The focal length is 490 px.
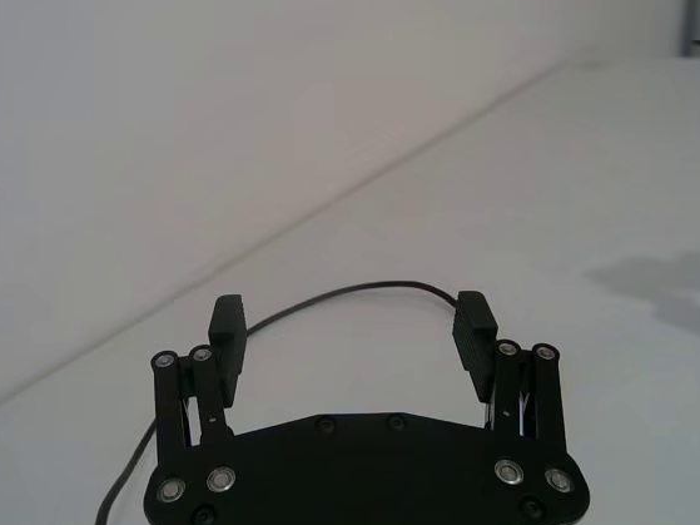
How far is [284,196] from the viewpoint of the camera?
0.525 meters

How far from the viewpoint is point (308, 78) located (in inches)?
19.75

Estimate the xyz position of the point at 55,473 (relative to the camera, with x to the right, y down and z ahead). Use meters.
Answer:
(-0.197, 0.141, 0.321)

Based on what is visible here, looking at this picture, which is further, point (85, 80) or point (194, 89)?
point (194, 89)

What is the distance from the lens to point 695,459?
223mm

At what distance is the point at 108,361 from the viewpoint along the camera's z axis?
0.407 meters

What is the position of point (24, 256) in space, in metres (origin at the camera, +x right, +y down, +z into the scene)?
(-0.259, -0.005, 0.380)

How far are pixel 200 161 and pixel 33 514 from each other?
0.301m

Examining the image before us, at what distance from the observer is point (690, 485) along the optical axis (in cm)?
21.5

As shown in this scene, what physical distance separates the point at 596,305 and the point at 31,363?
44.1 centimetres

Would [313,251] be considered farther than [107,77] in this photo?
Yes

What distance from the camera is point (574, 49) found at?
77.1 centimetres

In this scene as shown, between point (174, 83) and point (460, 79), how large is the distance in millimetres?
383

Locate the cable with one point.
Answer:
[366,286]

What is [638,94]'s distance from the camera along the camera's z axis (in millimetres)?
592

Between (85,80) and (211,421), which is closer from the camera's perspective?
(211,421)

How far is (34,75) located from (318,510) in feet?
1.269

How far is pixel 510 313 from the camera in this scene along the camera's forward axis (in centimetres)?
31.5
